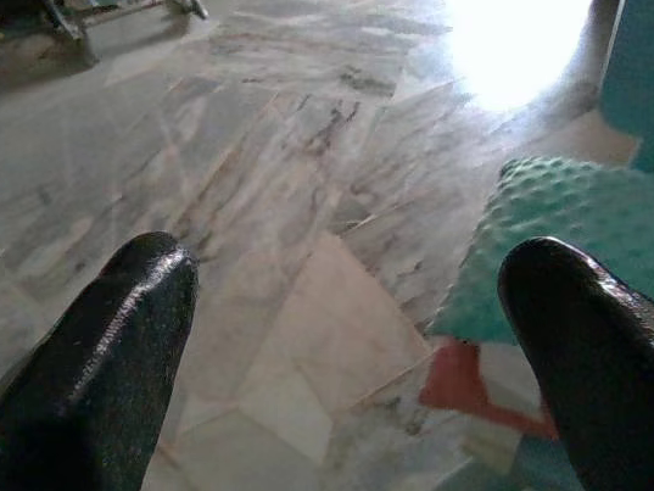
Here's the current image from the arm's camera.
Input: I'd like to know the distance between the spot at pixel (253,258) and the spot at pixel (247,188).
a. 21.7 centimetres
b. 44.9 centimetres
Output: a
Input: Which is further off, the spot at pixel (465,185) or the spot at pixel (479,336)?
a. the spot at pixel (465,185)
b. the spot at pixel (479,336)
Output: a
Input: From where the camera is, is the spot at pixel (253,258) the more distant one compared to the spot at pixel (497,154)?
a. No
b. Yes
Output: a
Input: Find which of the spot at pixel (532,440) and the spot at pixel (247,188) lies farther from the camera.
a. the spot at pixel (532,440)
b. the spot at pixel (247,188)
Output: b
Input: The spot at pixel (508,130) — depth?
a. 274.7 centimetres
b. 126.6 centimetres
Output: b
